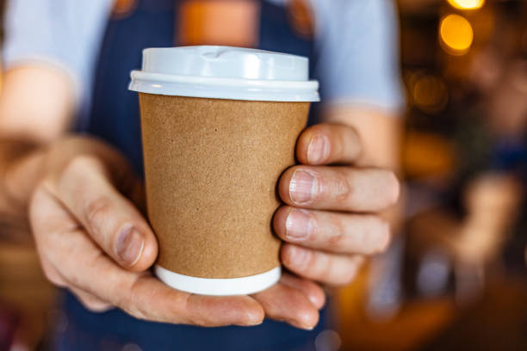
Which object is bigger overall: the paper coffee cup near x=219, y=160 or the white plastic lid near x=225, y=75?
=> the paper coffee cup
depth of the white plastic lid near x=225, y=75
In centimeters, please.
=> 27 cm
If you stretched a string from the white plastic lid near x=225, y=75 straight to the paper coffee cup near x=219, y=160, how long would it be? In centimeters, please.
=> 4 cm
width of the paper coffee cup near x=219, y=160? In centimeters, please.
=> 7 cm
